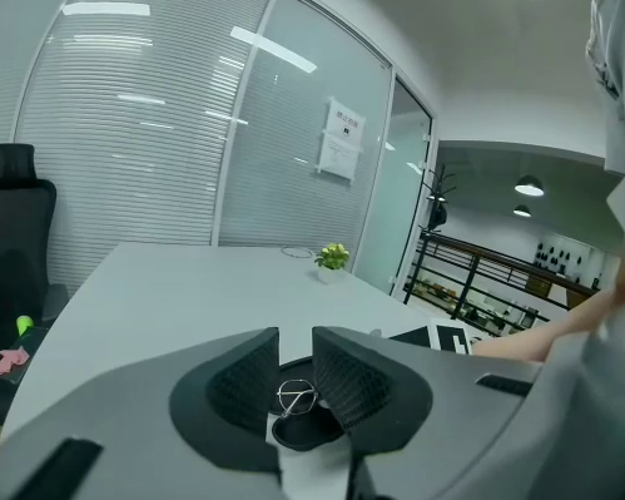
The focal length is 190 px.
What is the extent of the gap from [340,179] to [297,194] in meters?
0.330

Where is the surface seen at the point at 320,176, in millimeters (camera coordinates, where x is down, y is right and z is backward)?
(-439, 49, -1074)

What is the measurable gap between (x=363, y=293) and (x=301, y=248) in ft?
1.763

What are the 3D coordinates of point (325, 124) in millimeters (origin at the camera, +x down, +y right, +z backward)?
(-728, 84, -972)

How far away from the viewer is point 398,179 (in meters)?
1.614

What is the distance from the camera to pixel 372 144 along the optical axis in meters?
1.237

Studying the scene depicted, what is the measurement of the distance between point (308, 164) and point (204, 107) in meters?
0.608

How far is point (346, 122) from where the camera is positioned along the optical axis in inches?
40.89

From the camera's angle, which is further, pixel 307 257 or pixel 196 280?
pixel 307 257

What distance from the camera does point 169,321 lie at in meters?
0.319

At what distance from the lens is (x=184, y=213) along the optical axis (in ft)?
2.380

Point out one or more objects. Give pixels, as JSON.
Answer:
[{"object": "open glasses case", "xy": [303, 429]}]

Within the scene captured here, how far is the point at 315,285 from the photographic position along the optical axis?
27.13 inches

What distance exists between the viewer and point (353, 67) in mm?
933

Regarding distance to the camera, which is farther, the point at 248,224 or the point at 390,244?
the point at 390,244

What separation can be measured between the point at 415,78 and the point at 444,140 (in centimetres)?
78.1

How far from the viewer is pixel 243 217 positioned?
35.41 inches

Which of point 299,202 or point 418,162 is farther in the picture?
point 418,162
